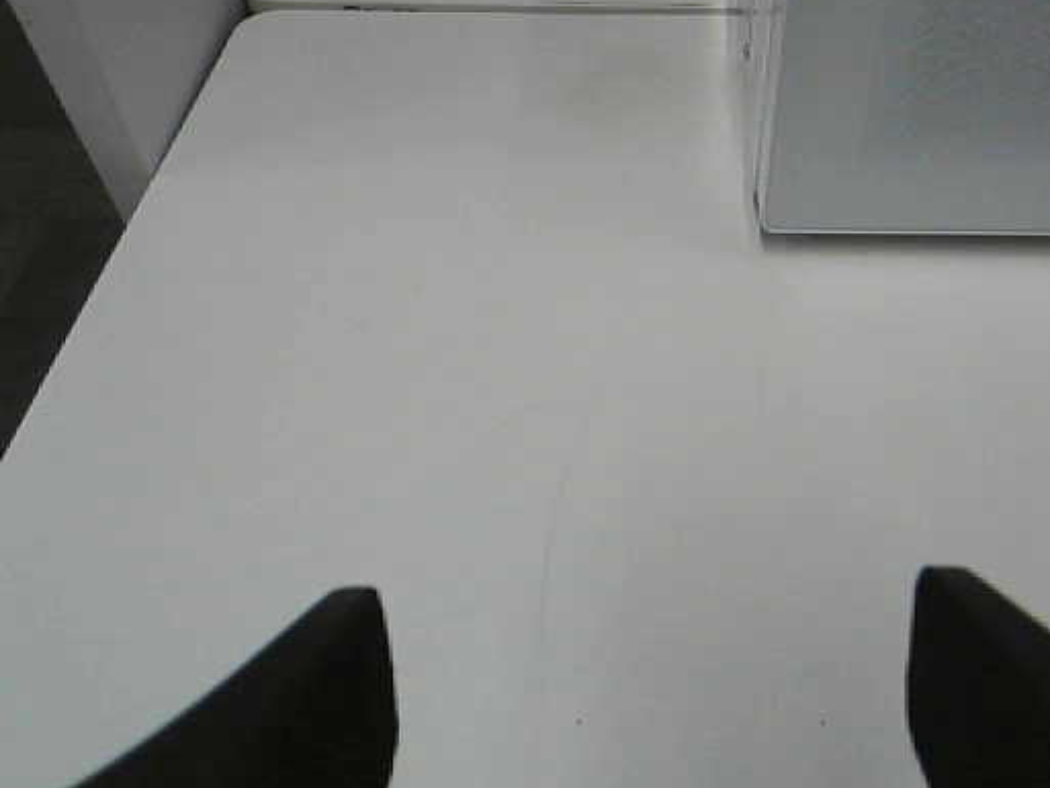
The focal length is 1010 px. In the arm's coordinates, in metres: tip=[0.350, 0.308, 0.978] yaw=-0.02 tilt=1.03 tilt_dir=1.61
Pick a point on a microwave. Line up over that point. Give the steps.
Microwave: at (1024, 97)
Going straight down, the gripper lands: below the picture
Error right in the picture ≈ 0.156 m
Error up in the picture ≈ 0.345 m
Picture right, in the arm's axes = (cos(yaw), sin(yaw)) = (cos(-0.02), sin(-0.02)) = (1.000, -0.020)
Picture up, in the arm's axes = (-sin(yaw), cos(yaw)) = (0.020, 1.000)
Move = error right × picture right + error up × picture up = 0.156 × (1.000, -0.020) + 0.345 × (0.020, 1.000) = (0.163, 0.342) m
Target = tip + move = (0.350, 0.308) + (0.163, 0.342) = (0.513, 0.650) m
Distance to move = √(0.163² + 0.342²) = 0.379 m
Lined up to begin with (within 0.02 m)? 0.379 ≥ 0.02, so no
